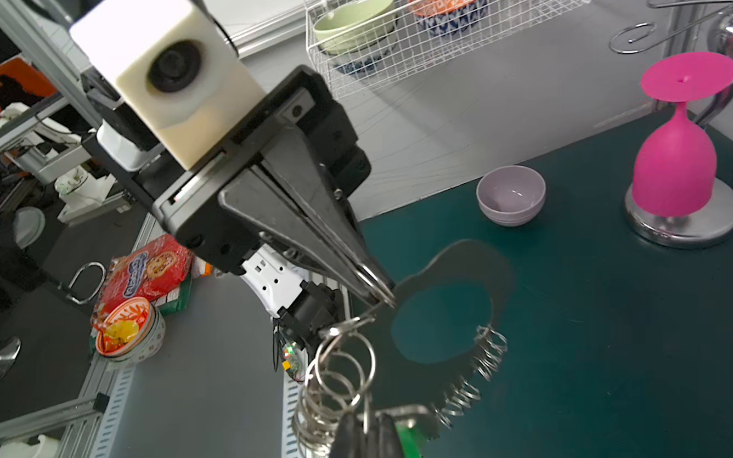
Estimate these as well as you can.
[INFO] farther of the point at (x=302, y=249) and the point at (x=619, y=420): point at (x=619, y=420)
[INFO] farther of the point at (x=524, y=107) and the point at (x=671, y=424): point at (x=524, y=107)
[INFO] farther of the point at (x=278, y=167) and the point at (x=260, y=453): point at (x=260, y=453)
[INFO] the point at (x=671, y=424) to the point at (x=619, y=420) straight line (centimetres): 5
[INFO] Euclidean the point at (x=260, y=453)–the point at (x=530, y=329) (centimetres): 45
